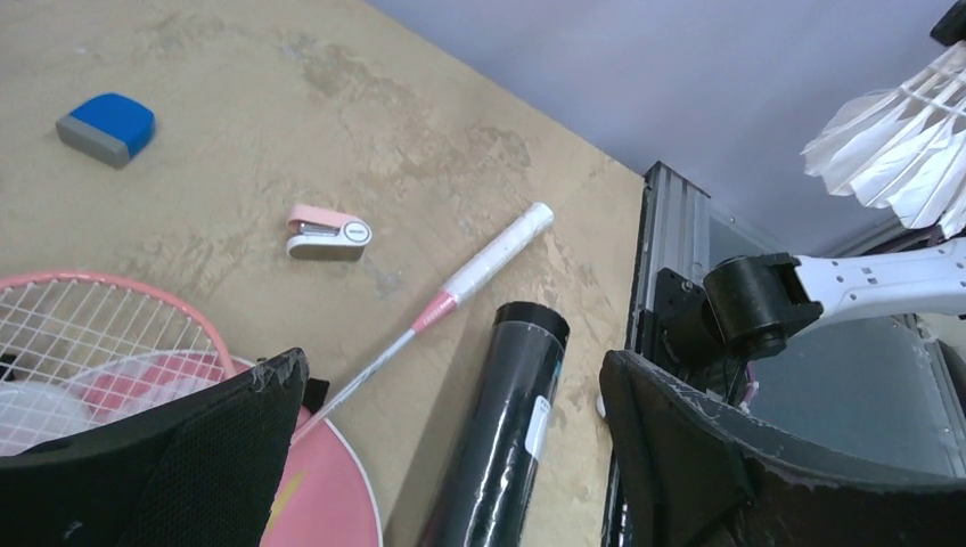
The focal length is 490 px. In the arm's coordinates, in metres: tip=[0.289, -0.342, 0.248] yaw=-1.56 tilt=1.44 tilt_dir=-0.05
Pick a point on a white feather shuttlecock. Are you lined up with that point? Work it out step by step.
White feather shuttlecock: at (886, 153)
Going straight down, the gripper lands at: (340, 490)
Gap right in the image ≈ 0.143 m
Gap up in the image ≈ 0.081 m
Image right, in the arm's axes = (cos(yaw), sin(yaw)) = (cos(-1.56), sin(-1.56)) = (0.011, -1.000)
Image up, in the arm's axes = (-sin(yaw), cos(yaw)) = (1.000, 0.011)
Move = gap right × image right + gap up × image up = 0.143 × (0.011, -1.000) + 0.081 × (1.000, 0.011) = (0.083, -0.142) m
Goal = tip + move = (0.289, -0.342) + (0.083, -0.142) = (0.372, -0.484) m
Length of the move = √(0.083² + (-0.142)²) = 0.164 m
Lined up (within 0.02 m)? 0.164 ≥ 0.02, so no
